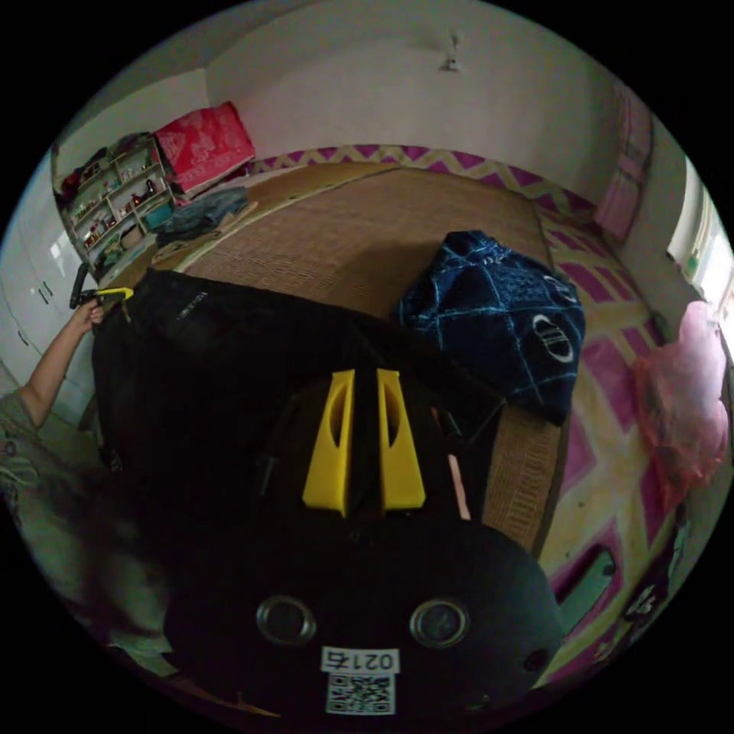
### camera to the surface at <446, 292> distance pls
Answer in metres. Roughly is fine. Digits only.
0.31

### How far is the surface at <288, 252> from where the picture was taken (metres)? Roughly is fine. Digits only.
0.51

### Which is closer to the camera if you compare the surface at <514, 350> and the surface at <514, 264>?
surface at <514, 350>

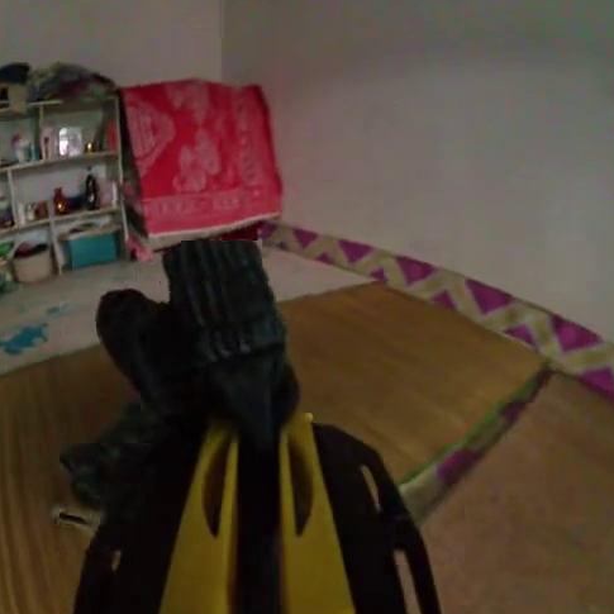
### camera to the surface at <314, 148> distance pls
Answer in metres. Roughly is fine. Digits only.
2.40

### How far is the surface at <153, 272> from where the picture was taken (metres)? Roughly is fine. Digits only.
2.09

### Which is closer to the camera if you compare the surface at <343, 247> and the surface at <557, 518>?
surface at <557, 518>

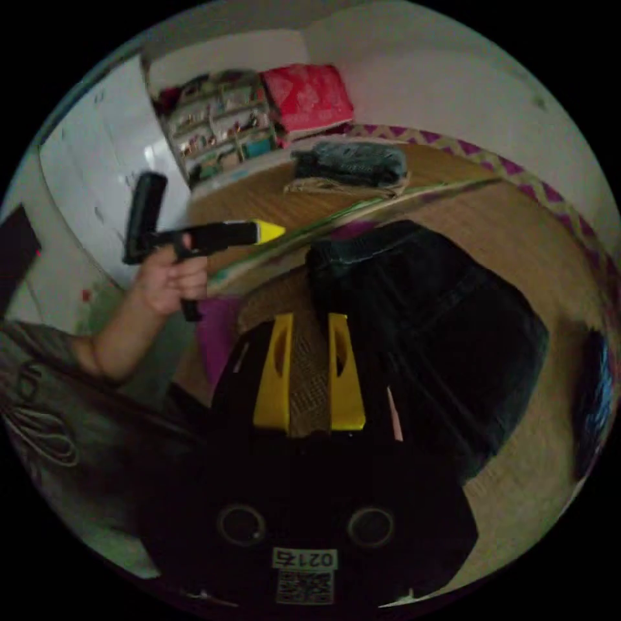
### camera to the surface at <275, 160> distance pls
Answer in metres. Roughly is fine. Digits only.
1.27

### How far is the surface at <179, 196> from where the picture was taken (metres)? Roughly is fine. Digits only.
1.45

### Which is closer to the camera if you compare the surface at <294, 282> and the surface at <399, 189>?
surface at <294, 282>

